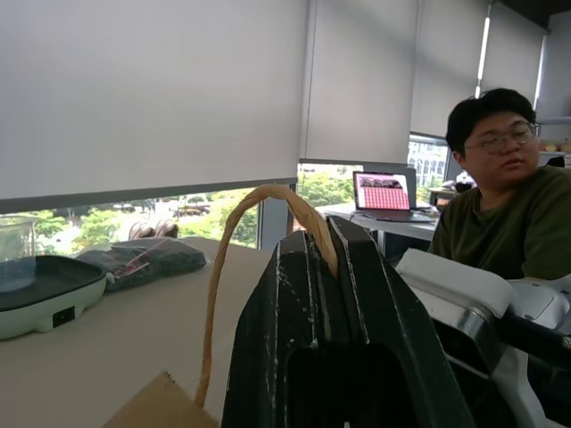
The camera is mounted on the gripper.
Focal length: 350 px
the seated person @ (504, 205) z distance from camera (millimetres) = 890
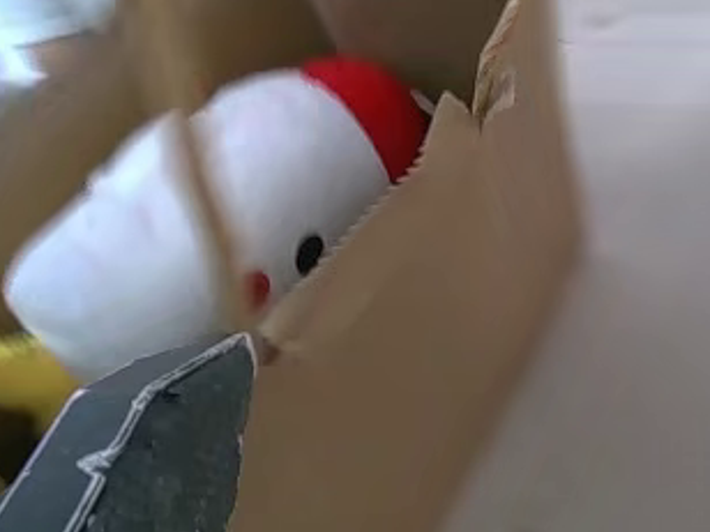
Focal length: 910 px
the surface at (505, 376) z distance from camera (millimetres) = 257
